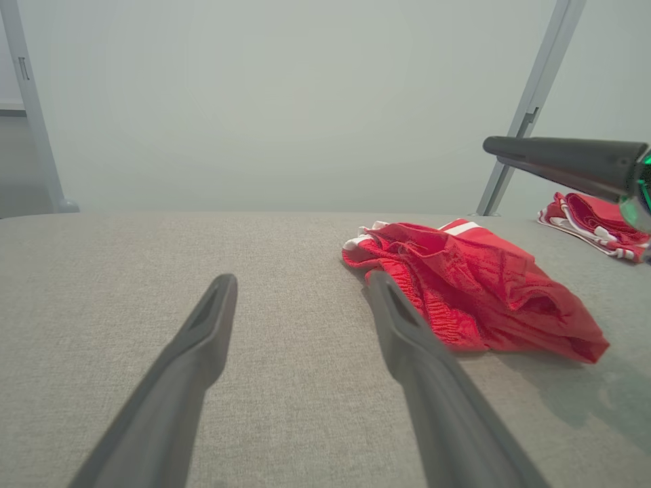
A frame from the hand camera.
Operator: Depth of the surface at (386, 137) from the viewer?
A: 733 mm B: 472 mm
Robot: A
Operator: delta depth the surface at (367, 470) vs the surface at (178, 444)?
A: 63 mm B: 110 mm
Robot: B
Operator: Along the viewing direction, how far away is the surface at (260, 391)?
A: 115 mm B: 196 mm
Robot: B
